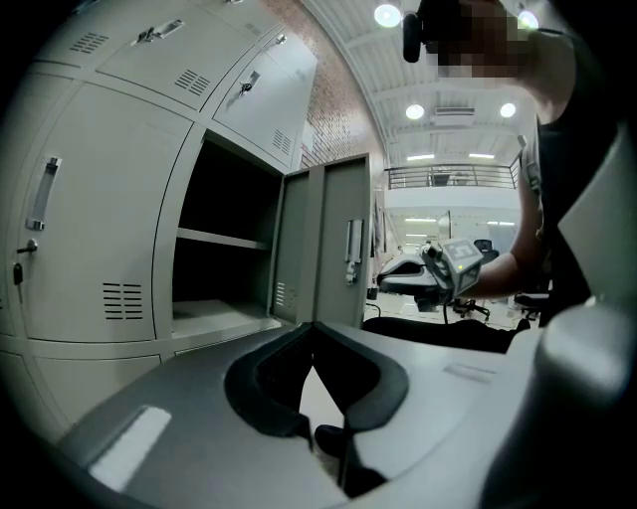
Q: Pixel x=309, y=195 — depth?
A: Close to 377 millimetres.
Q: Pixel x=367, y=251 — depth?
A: Close to 292 millimetres.
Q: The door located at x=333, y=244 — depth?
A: Close to 339 millimetres.
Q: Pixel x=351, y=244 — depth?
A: Close to 309 millimetres.
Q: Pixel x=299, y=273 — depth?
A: Close to 375 millimetres.
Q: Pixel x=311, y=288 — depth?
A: Close to 348 millimetres.
